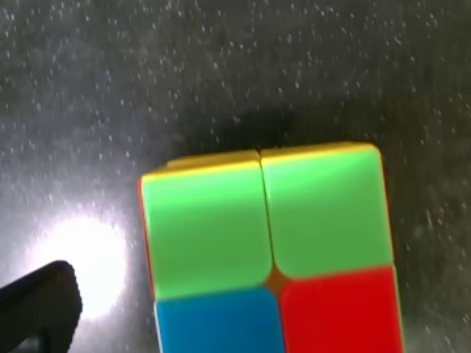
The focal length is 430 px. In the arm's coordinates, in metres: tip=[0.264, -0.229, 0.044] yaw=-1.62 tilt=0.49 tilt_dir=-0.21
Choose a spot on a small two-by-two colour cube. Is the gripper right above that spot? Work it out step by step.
Small two-by-two colour cube: pixel (270, 257)
Spot straight below the gripper: (280, 269)
Error right in the picture ≈ -0.003 m
Error up in the picture ≈ 0.003 m
Picture right, in the arm's axes = (cos(yaw), sin(yaw)) = (cos(-1.62), sin(-1.62)) = (-0.049, -0.999)
Picture up, in the arm's axes = (-sin(yaw), cos(yaw)) = (0.999, -0.049)
Move = error right × picture right + error up × picture up = -0.003 × (-0.049, -0.999) + 0.003 × (0.999, -0.049) = (0.003, 0.003) m
Goal = tip + move = (0.264, -0.229) + (0.003, 0.003) = (0.267, -0.226) m
Length of the move = √(0.003² + 0.003²) = 0.004 m
Lined up (within 0.02 m)? 0.004 < 0.02, so yes
